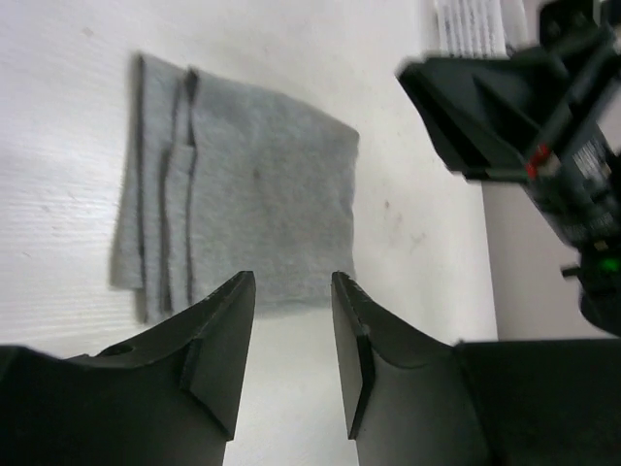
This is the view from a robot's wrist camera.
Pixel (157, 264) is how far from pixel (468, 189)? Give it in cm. My estimate is 59.3 centimetres.
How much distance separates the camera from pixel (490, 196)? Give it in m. Around 0.766 metres.
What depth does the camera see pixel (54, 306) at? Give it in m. I'd estimate 0.190 metres.
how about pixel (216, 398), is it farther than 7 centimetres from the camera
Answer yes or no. Yes
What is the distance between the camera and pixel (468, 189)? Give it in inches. Pixel (468, 189) sits about 26.5 inches away.
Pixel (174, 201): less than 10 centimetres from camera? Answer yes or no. No
